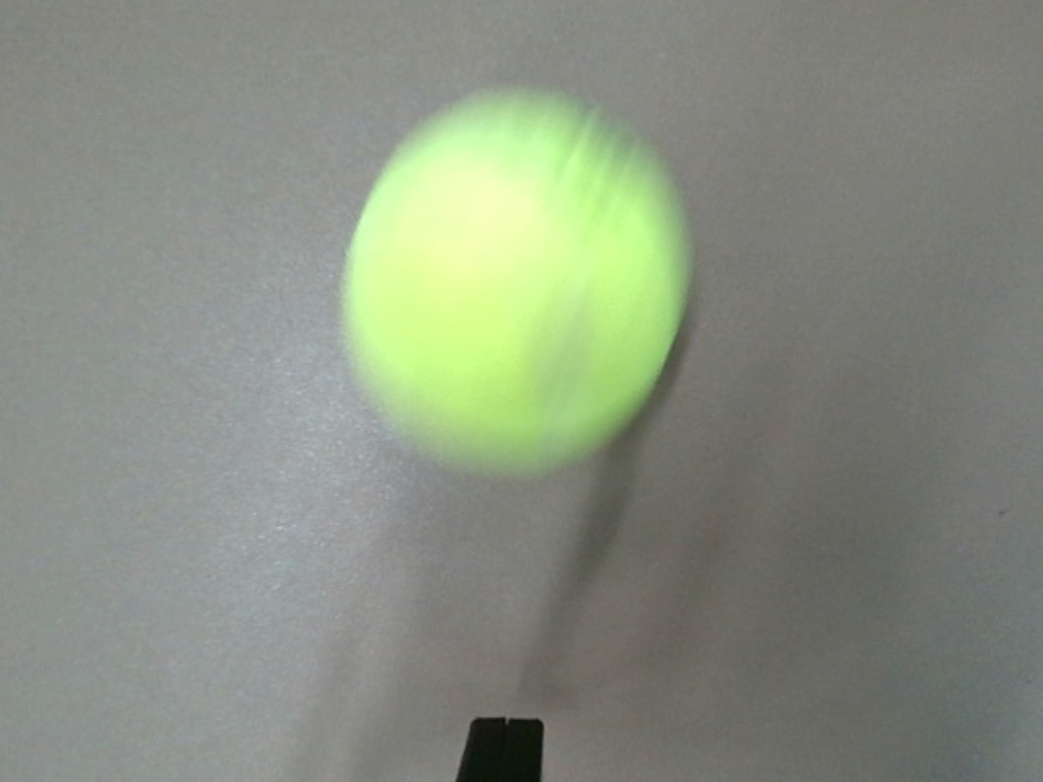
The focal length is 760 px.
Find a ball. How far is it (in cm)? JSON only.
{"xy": [519, 277], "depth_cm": 15.6}
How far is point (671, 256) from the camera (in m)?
0.177
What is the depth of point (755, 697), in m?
0.196
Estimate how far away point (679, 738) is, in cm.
19.5
